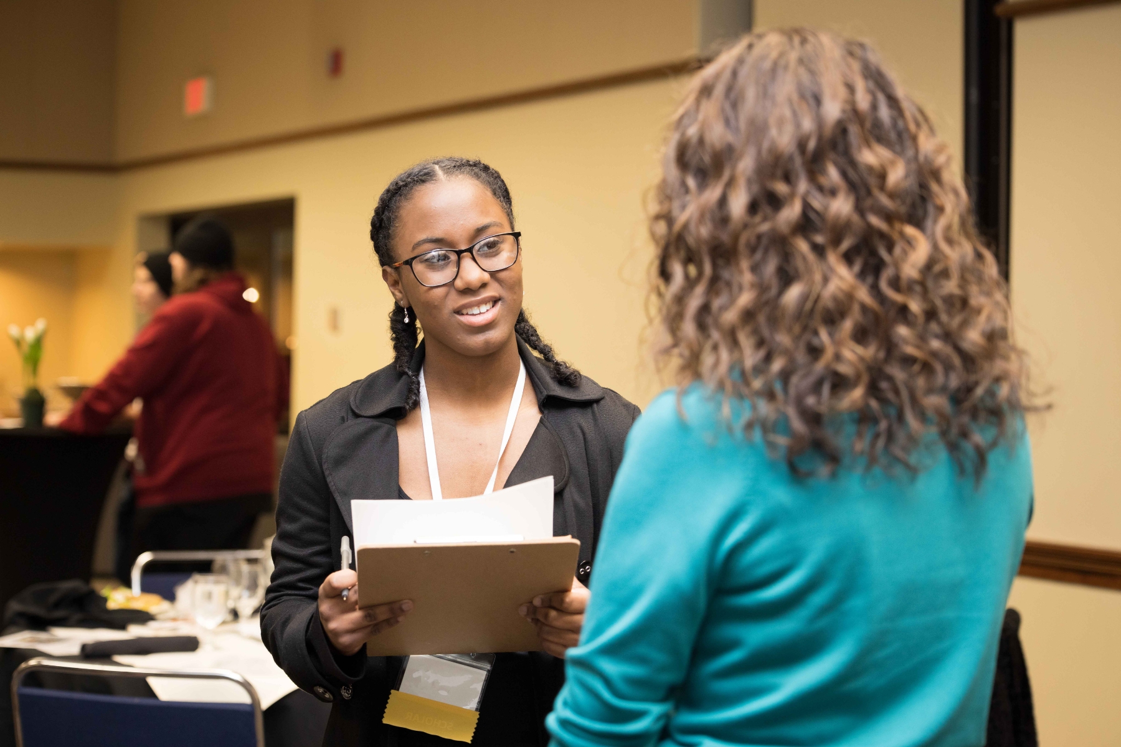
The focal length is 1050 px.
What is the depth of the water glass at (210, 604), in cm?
241.8
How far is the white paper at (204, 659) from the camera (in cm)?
211.7
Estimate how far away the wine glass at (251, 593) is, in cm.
253.5
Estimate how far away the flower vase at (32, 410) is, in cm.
429.7
